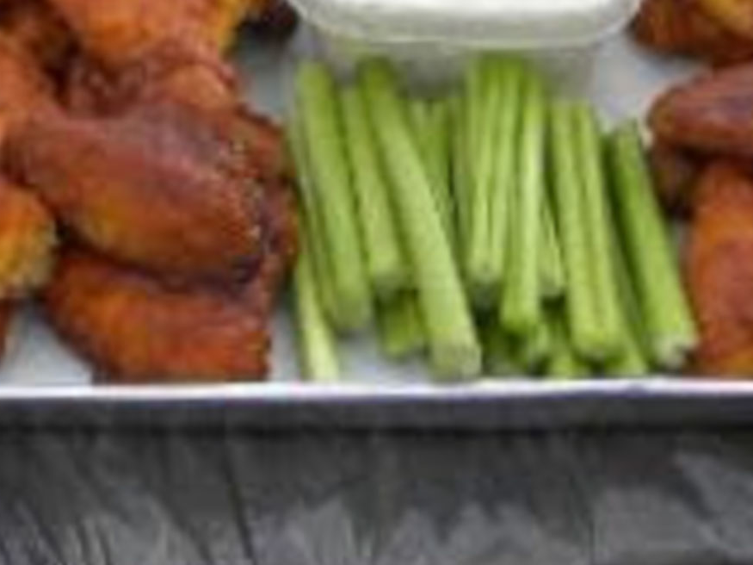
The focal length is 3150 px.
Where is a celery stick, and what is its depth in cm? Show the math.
Location: (422, 231)
Edge pixels: (374, 63), (465, 375)
Apparent span = sqrt((465 - 374)^2 + (375 - 63)^2) = 325 px
Physical span: about 11.6 cm
Distance = focal length * physical span / apparent span = 3150 * 11.6 / 325 = 112.4 cm
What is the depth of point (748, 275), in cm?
112.4
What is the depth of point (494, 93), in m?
1.175
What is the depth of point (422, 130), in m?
1.174
